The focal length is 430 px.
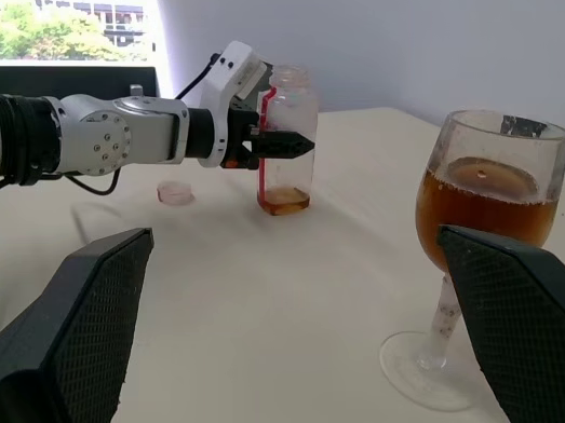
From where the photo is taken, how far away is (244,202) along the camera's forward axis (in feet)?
1.710

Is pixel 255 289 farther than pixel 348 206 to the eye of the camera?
No

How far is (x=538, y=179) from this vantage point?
0.225 metres

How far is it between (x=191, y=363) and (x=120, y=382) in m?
0.241

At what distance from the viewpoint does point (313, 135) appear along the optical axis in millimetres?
484

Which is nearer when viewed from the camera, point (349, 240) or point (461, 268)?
point (461, 268)

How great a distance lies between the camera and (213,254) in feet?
1.379

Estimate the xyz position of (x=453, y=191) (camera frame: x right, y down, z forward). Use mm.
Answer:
(92, -11, 237)

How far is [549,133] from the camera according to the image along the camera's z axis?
0.785 ft

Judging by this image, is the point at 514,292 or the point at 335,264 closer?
the point at 514,292

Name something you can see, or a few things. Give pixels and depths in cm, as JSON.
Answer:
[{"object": "small pinkish cap", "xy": [174, 193], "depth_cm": 52.2}, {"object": "reddish-brown drink", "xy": [488, 204], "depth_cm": 22.8}]

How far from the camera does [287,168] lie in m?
0.492

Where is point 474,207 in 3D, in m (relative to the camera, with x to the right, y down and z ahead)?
(0.101, -0.002, 0.231)

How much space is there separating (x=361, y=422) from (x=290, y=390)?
5.0cm

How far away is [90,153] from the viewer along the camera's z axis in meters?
0.351

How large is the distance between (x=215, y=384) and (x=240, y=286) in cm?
10.6

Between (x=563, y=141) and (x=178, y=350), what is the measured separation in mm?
275

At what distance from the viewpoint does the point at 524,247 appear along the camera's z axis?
0.273 ft
